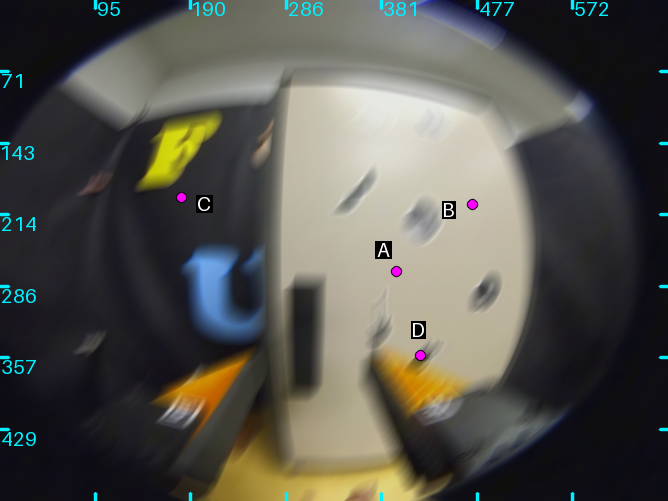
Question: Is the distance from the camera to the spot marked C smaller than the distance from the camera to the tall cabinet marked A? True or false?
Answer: False.

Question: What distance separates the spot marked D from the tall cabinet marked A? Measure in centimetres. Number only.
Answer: 12.5

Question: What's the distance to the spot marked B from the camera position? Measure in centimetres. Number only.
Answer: 24.8

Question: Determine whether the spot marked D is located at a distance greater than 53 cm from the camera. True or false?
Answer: False.

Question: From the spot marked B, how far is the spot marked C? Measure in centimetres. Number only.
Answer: 86.2

